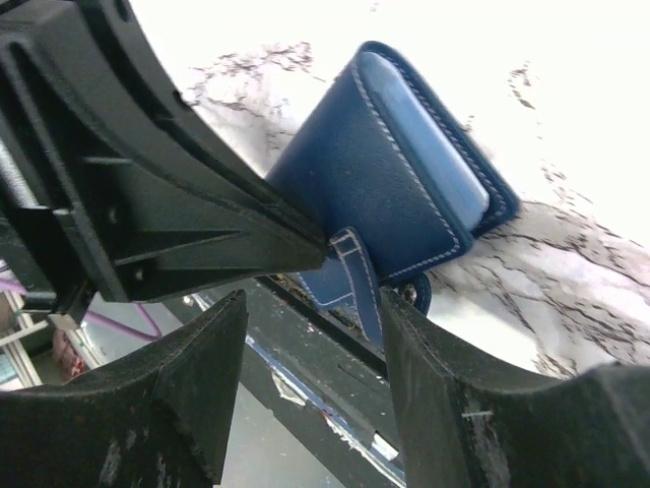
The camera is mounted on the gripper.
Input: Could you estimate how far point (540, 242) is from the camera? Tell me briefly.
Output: 127 mm, roughly.
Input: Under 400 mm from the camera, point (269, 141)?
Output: Yes
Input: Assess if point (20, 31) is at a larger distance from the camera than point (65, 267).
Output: No
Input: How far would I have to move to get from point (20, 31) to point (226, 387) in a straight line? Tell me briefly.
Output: Looks like 101 mm.
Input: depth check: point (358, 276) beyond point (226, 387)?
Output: Yes
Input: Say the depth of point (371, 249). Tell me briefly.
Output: It's 151 mm away.
